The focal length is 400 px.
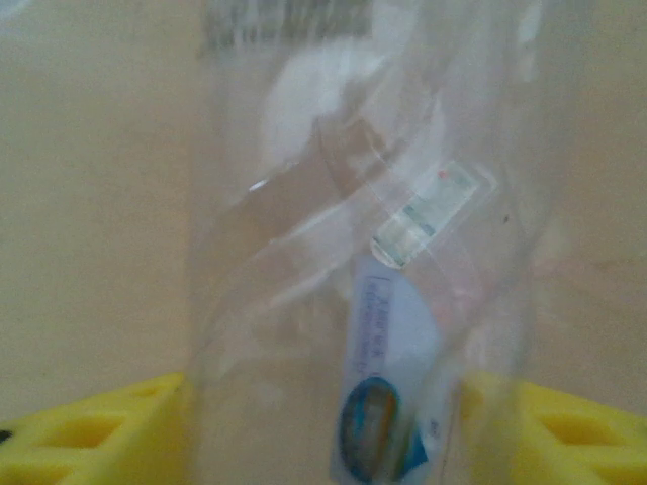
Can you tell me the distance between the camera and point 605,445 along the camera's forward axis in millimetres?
63

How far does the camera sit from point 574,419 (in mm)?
70

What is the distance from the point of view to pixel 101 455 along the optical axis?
2.24 inches

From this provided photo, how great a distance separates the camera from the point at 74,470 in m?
0.054

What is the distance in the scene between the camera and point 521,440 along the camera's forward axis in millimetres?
67

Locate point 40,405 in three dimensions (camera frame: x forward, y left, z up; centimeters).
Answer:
(9.3, 6.8, -4.0)

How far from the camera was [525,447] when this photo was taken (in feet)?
0.214

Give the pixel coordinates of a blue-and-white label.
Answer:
(384, 384)

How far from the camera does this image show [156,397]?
2.94 inches

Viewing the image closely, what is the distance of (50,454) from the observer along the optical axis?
0.058 metres

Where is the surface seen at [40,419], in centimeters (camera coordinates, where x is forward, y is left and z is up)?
(6.7, 4.9, -3.1)
